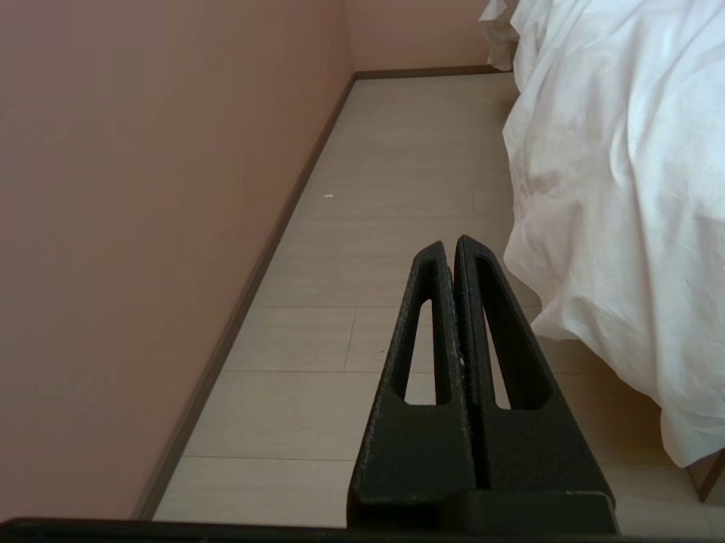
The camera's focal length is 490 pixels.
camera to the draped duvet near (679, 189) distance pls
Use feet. ~1.2 ft.
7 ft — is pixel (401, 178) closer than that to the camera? Yes.
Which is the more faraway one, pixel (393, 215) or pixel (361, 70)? Pixel (361, 70).
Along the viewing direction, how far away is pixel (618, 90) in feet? ~1.5 ft.
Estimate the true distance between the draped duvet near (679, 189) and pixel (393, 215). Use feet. ~3.8 ft.
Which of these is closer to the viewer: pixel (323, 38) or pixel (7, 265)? Pixel (7, 265).
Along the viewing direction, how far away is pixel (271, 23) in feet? ~4.8 ft.
